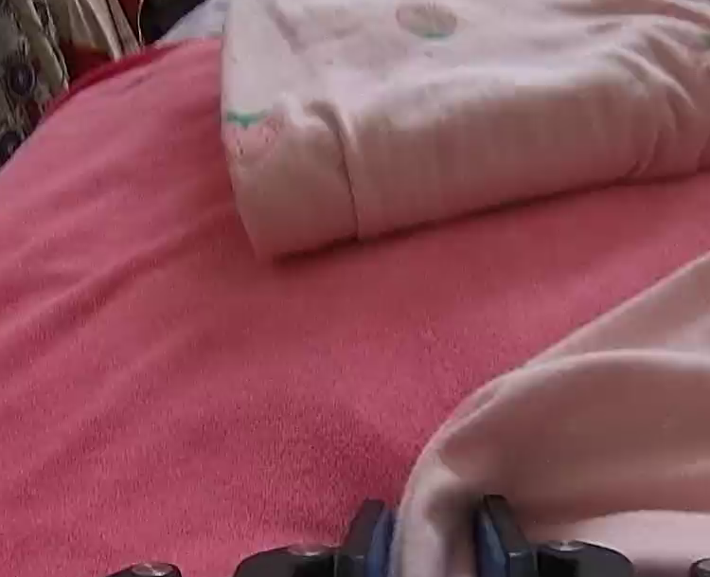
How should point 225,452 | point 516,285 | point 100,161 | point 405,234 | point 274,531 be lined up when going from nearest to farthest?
point 274,531, point 225,452, point 516,285, point 405,234, point 100,161

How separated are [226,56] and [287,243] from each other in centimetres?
10.8

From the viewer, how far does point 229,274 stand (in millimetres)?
235

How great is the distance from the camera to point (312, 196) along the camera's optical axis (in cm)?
22.3

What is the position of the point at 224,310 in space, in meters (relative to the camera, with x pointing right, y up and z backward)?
(-0.041, -0.006, -0.221)

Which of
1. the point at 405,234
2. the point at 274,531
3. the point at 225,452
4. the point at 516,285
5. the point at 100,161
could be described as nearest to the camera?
the point at 274,531

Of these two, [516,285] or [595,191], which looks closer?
[516,285]

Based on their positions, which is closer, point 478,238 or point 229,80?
point 478,238

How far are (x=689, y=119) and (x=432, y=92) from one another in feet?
0.303

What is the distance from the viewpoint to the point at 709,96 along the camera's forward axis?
227mm

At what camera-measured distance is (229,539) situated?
0.154 meters

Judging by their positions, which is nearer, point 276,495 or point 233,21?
point 276,495

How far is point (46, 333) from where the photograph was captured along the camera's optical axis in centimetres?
22.4

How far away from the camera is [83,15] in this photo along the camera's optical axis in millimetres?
1437

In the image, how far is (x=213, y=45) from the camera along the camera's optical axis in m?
0.396

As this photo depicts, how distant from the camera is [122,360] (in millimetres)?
210

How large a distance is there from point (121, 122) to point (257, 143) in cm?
15.0

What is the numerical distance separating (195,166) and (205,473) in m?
0.162

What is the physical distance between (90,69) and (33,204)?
1.355 m

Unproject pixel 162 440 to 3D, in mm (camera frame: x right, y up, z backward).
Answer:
(-52, -39, -182)

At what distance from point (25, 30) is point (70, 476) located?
1398 mm

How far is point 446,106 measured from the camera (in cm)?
23.1

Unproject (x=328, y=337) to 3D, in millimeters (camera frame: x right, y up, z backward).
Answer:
(-8, -14, -203)
